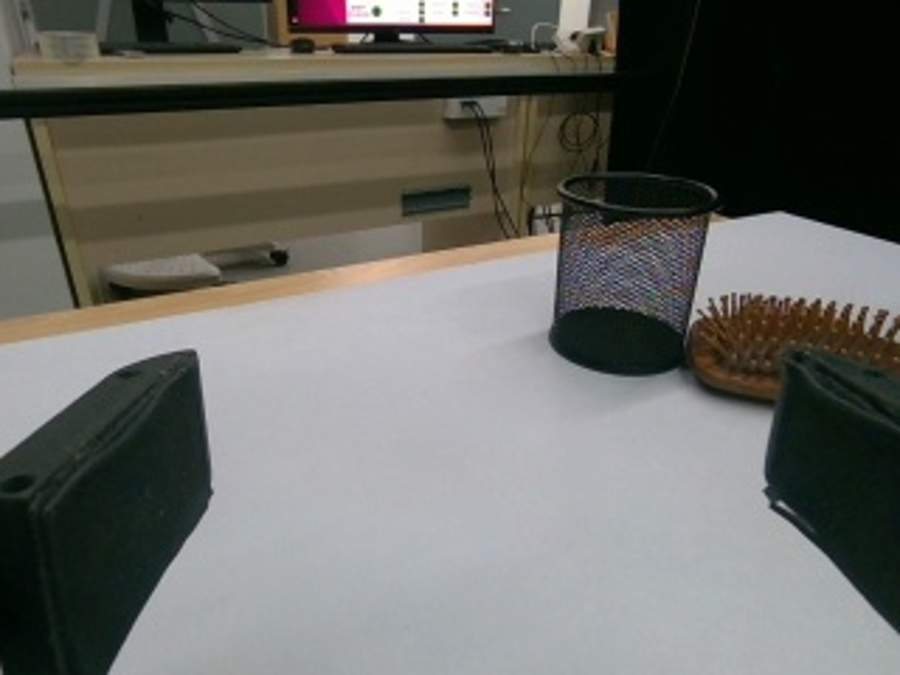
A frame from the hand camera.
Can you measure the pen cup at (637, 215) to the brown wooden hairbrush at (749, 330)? 4.2 in.
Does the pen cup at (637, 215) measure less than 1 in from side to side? No.
